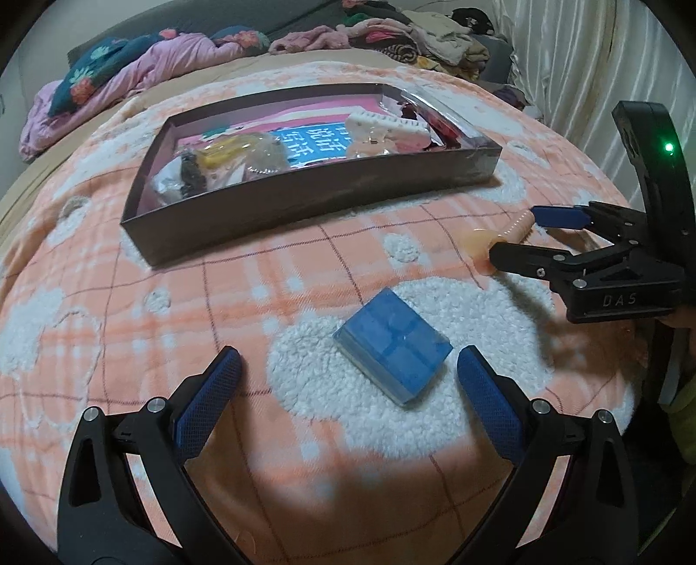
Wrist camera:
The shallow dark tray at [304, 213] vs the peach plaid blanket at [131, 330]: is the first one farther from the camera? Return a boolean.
True
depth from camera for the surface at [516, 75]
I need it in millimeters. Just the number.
1141
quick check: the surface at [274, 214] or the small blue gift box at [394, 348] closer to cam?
small blue gift box at [394, 348]
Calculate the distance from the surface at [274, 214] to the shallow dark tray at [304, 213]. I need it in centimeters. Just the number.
2.0
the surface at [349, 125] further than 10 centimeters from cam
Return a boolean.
True
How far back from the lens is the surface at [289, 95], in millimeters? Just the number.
286
